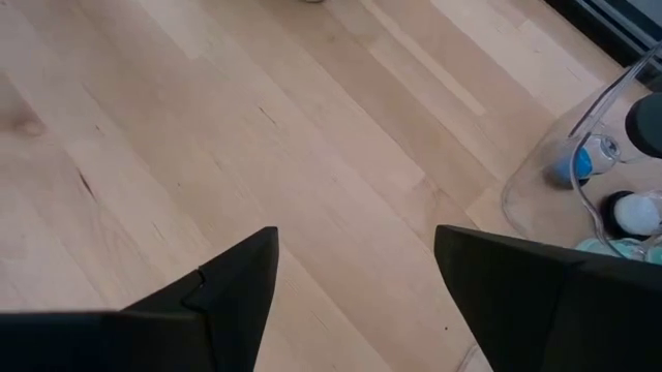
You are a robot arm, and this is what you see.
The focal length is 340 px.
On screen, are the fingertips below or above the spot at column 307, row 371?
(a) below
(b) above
(b) above
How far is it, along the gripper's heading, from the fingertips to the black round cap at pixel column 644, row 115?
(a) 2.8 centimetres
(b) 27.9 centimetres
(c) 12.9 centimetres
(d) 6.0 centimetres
(c) 12.9 centimetres
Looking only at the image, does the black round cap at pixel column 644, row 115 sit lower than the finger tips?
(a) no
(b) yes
(a) no
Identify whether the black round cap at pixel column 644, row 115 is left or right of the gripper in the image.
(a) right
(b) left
(a) right
